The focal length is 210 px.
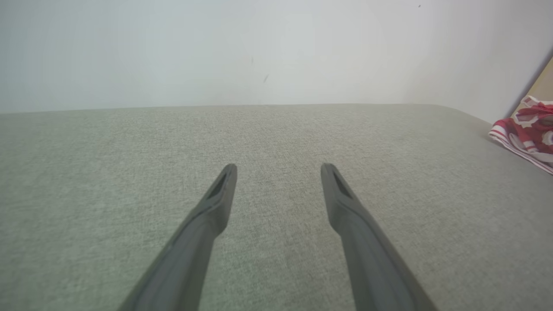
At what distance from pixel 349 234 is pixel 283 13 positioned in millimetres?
471

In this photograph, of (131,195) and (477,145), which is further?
(477,145)

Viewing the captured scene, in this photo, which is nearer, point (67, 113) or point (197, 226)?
point (197, 226)

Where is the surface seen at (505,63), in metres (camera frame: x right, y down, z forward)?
(0.880, -0.388, 0.751)

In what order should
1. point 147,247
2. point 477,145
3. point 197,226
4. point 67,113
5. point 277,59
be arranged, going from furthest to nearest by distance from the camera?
point 277,59, point 477,145, point 67,113, point 147,247, point 197,226

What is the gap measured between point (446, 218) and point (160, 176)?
0.710 ft

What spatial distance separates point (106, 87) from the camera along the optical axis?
373 millimetres

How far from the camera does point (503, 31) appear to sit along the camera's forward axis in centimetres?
65.2

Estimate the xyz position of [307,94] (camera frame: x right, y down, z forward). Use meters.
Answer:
(0.078, -0.178, 0.535)

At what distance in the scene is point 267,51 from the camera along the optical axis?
1.452ft

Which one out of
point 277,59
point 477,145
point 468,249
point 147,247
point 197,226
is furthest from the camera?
point 277,59

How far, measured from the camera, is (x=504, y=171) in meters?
0.236

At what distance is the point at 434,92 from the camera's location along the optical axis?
2.279ft

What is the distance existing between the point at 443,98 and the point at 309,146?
78.8 cm

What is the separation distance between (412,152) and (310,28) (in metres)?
0.360

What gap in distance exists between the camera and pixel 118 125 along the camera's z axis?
209 millimetres

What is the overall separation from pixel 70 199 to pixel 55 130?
11.6cm

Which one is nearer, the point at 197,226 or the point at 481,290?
the point at 197,226

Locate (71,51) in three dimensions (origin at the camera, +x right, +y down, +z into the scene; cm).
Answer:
(-33.9, -18.8, 32.7)

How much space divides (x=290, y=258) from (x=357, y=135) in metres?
0.186

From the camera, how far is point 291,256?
0.116m

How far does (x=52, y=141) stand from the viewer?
0.169m

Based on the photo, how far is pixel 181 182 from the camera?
0.481ft
